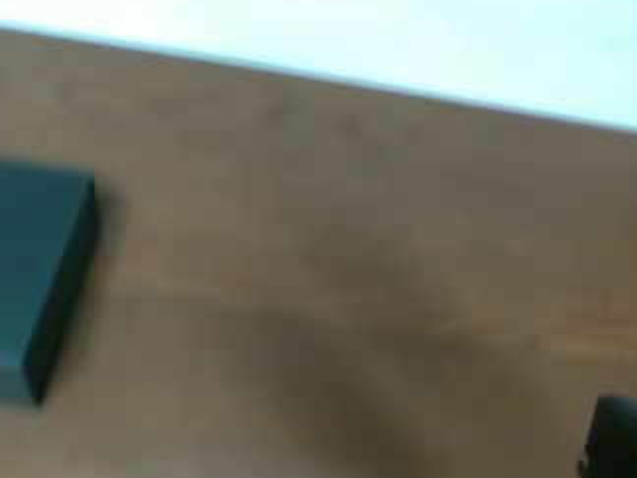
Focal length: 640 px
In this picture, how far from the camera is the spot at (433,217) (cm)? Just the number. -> 69.1
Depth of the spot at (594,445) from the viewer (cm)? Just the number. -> 9.6
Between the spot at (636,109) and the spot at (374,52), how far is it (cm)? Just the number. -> 34.1
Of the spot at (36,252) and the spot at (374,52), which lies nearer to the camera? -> spot at (36,252)
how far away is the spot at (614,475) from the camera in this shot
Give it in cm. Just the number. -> 9.2
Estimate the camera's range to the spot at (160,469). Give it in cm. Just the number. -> 48.0
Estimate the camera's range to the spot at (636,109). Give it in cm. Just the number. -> 82.1
